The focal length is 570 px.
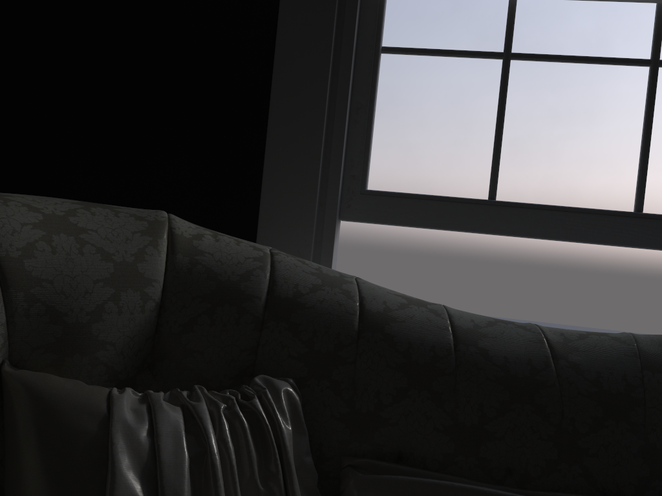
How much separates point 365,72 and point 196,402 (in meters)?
1.22

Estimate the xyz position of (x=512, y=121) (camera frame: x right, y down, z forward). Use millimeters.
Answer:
(560, -426, 1769)

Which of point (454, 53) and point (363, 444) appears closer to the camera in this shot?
point (363, 444)

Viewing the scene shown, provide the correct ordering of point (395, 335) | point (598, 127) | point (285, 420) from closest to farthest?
point (285, 420)
point (395, 335)
point (598, 127)

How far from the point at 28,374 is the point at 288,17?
1.30 meters

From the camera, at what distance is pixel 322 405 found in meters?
1.15

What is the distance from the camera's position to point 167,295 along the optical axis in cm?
116

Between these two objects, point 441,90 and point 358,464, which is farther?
point 441,90

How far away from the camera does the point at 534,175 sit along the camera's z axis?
1.76m

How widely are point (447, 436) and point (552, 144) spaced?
1.04 meters

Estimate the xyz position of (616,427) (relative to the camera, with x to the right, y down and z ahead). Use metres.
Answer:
(0.55, 0.33, 1.11)

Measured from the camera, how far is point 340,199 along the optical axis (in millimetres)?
1804

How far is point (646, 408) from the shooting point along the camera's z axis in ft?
3.68

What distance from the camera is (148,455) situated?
34.2 inches

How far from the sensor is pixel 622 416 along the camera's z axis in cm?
112

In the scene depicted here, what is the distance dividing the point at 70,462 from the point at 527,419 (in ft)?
2.69

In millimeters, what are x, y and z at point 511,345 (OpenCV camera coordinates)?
(386, 184, 1228)

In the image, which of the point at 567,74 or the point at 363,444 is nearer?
the point at 363,444

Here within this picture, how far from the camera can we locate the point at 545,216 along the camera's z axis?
5.68 ft

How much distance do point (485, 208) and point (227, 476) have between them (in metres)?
1.17

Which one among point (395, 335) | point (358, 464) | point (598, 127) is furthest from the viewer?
point (598, 127)

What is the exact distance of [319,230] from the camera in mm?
1795

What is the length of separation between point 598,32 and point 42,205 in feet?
5.28
